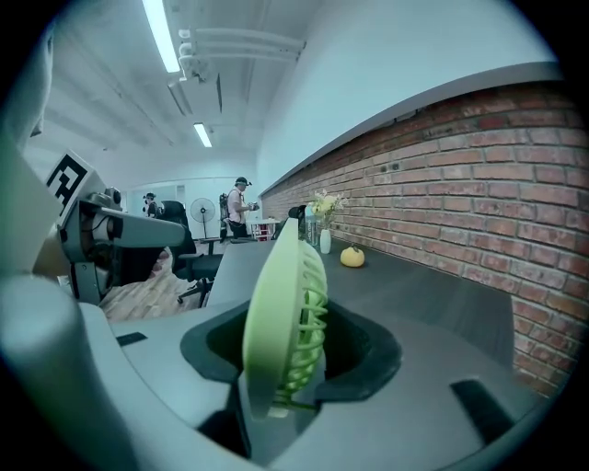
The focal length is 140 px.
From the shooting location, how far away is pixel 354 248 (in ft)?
1.823

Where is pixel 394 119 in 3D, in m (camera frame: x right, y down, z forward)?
(0.500, -0.562, 0.479)

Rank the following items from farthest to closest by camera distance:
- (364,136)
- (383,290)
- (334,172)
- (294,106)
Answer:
(294,106), (334,172), (364,136), (383,290)

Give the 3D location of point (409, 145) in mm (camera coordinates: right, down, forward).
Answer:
(541, -403, 467)

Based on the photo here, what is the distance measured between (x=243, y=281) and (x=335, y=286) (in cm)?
31.9

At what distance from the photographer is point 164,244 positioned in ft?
0.378

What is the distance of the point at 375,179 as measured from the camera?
69.7 centimetres

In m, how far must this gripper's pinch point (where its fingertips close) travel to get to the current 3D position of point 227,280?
0.454

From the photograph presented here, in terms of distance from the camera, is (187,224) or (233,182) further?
(233,182)

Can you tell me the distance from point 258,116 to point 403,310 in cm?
385.6

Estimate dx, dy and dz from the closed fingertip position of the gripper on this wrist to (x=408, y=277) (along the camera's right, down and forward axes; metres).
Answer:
(0.426, 0.111, 0.302)

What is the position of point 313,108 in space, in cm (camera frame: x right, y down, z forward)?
(16.8, -104.1, 92.4)

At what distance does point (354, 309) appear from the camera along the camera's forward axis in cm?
30.5

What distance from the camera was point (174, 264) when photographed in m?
1.119

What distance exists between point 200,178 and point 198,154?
2.812 ft

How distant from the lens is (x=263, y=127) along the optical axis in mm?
3026

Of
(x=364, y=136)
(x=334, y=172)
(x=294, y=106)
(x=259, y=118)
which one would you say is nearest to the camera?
(x=364, y=136)

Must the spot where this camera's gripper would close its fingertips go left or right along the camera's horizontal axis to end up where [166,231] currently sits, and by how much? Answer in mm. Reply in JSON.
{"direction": "left", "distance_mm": 126}

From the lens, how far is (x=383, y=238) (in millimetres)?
690

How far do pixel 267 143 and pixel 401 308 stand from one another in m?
3.211

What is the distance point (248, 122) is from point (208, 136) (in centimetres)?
110.0

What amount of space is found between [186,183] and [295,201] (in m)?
4.374

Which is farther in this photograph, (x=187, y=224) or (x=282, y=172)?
(x=282, y=172)

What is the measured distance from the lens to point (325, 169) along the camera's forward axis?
1.137m

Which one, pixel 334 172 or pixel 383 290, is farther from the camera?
pixel 334 172

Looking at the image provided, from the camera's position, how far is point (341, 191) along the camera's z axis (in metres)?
0.984

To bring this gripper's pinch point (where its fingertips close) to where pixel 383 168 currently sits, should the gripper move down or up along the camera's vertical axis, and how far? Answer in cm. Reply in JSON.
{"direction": "up", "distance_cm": 39.7}
